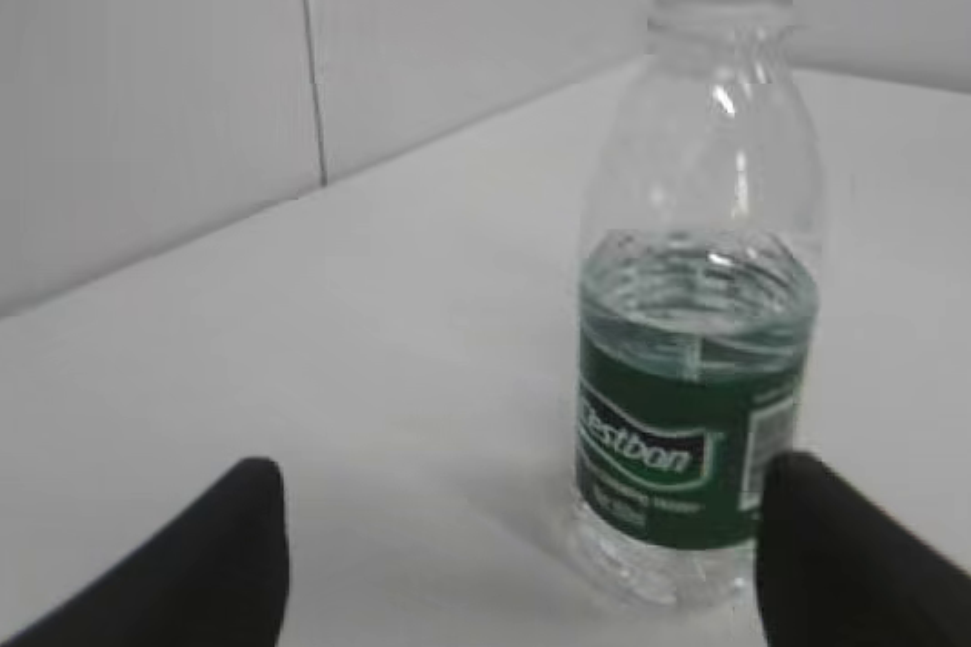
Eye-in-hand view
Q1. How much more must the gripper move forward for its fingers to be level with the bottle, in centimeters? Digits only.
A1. 8.8

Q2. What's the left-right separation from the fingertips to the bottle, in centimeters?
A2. right by 4.5

